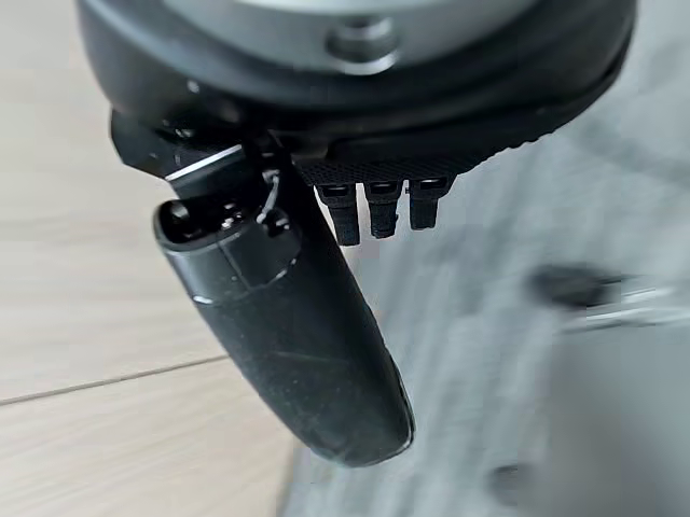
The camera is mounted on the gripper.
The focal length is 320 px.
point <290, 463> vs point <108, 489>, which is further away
Point <290, 463>.
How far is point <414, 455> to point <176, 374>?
47.9 centimetres.
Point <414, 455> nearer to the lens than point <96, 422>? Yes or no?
No.
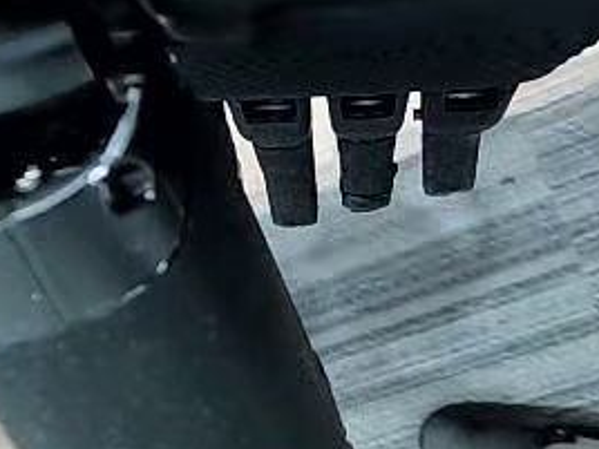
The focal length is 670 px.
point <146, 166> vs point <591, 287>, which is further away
Point <591, 287>.
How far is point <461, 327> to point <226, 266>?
54.9 centimetres.
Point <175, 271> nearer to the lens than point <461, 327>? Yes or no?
Yes.
